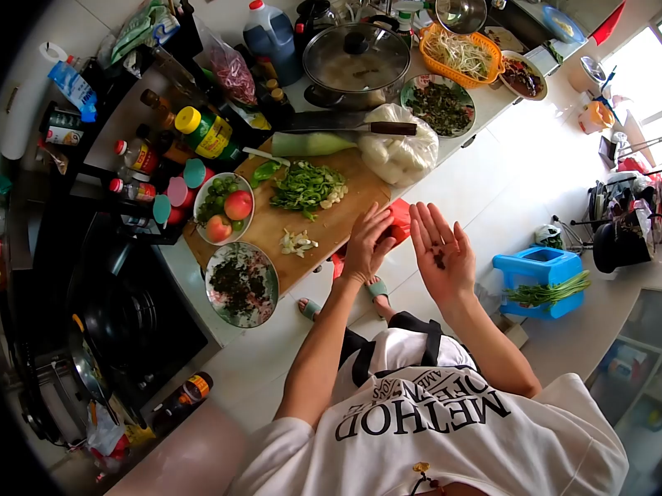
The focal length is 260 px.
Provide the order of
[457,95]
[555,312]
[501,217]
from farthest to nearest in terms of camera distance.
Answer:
[501,217]
[555,312]
[457,95]

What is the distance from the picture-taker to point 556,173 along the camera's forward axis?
1.269 m

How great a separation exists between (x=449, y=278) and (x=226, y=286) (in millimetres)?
498

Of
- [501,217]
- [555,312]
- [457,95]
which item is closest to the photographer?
[457,95]

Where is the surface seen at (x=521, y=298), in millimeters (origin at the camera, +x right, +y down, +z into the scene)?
(882, 249, 931)

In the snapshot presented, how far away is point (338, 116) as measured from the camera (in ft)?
1.877

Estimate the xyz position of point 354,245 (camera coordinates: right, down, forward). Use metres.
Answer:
(0.046, -0.005, 0.485)

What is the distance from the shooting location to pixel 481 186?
4.536 feet

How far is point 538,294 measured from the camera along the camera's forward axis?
2.759 ft

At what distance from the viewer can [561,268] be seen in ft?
2.755

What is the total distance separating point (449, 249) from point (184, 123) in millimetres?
538

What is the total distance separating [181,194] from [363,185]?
0.474 meters

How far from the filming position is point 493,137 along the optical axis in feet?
4.546

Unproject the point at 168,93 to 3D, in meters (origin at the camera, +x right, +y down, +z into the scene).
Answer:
(-0.406, -0.362, 0.435)

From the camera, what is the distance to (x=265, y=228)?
1.938 feet

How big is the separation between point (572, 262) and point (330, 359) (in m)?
1.266

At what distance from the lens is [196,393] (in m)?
1.346

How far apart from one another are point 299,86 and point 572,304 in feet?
4.957

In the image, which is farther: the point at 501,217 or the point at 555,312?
the point at 501,217

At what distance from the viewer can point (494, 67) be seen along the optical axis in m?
0.476

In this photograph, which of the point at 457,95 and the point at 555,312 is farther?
the point at 555,312

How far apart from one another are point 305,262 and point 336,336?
8.52 inches
